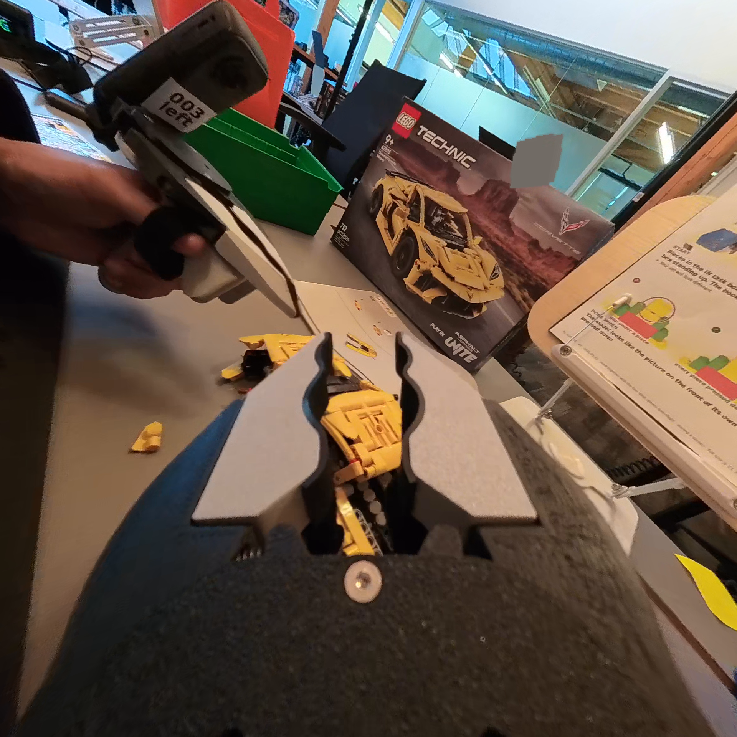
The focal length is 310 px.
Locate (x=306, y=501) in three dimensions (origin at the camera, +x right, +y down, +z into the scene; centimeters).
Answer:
(-1.4, 3.0, 7.0)

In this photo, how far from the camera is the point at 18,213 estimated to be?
20.0 cm

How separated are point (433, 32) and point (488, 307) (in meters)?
6.35

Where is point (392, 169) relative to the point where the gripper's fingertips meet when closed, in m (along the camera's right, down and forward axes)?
(0.042, -0.323, 0.373)

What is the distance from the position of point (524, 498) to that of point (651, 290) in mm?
413

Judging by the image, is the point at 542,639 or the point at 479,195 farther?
the point at 479,195

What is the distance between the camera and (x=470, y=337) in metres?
0.49

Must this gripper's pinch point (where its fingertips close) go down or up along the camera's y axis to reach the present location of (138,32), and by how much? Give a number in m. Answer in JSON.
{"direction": "up", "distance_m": 0.738}

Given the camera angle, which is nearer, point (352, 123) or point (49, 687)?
point (49, 687)

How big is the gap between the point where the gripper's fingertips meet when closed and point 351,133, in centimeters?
146.6

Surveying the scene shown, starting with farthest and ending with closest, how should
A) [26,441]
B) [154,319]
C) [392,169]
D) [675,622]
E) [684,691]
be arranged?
1. [392,169]
2. [675,622]
3. [154,319]
4. [26,441]
5. [684,691]

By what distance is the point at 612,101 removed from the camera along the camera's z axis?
10.605ft

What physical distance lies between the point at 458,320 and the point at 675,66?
4104 mm

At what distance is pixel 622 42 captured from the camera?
2.85 meters

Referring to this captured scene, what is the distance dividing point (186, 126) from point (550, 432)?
0.57m

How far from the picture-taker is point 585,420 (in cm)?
264.8

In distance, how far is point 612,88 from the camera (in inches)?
126.90

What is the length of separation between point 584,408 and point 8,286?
137.71 inches

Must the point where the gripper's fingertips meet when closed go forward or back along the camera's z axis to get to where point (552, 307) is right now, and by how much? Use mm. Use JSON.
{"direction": "forward", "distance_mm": 239}

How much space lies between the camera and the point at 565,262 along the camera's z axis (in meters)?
0.40

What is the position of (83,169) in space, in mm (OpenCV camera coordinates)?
(-171, -119, 185)

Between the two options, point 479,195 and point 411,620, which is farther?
point 479,195

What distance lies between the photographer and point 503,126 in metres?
3.88

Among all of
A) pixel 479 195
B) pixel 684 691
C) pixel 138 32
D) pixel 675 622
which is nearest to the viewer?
pixel 684 691

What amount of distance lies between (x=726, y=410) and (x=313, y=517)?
0.41m

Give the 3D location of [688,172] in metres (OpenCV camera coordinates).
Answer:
(1.767, -1.082, 1.708)

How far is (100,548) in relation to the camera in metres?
0.15
